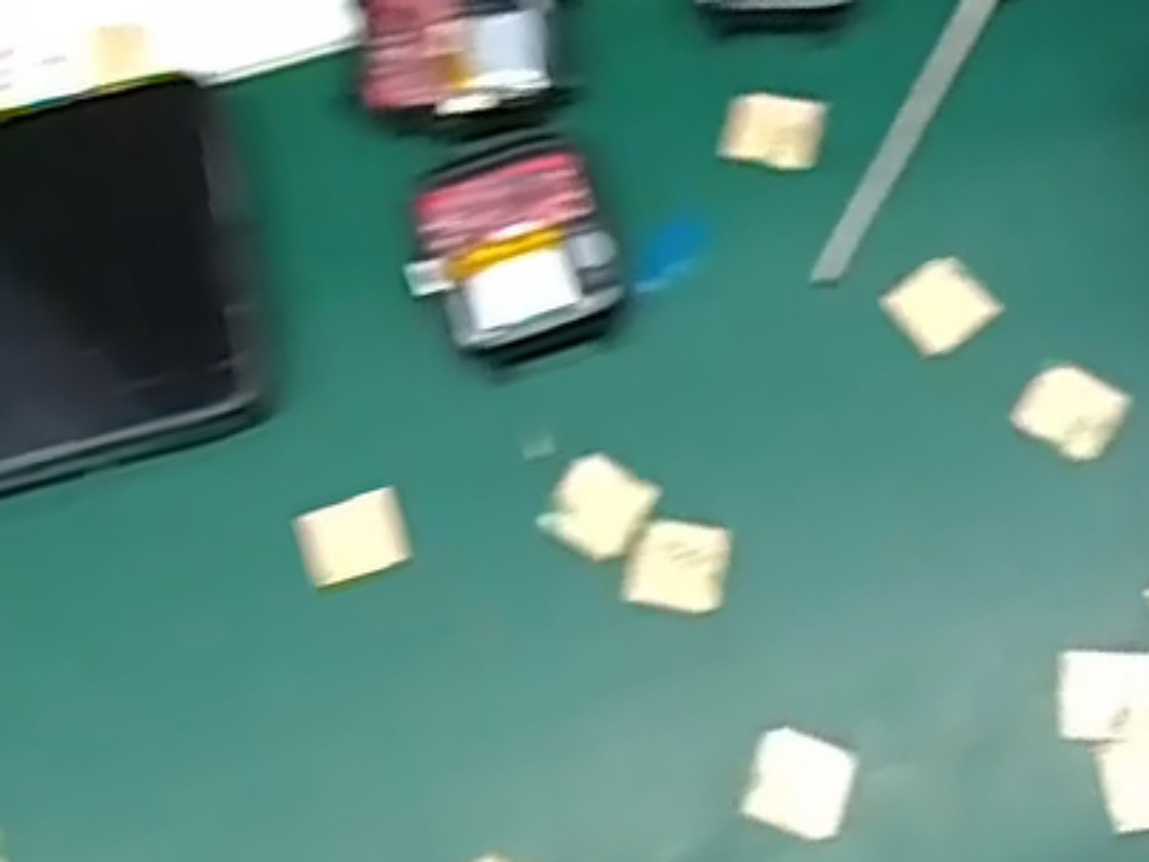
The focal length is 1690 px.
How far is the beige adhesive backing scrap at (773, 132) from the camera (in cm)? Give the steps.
Endpoints: (721, 132), (825, 132)
Real size: about 2.1 cm
Size in pixels = 825 - 721 = 104 px
Depth = focal length * real size / size in pixels = 1690 * 2.1 / 104 = 34.1 cm
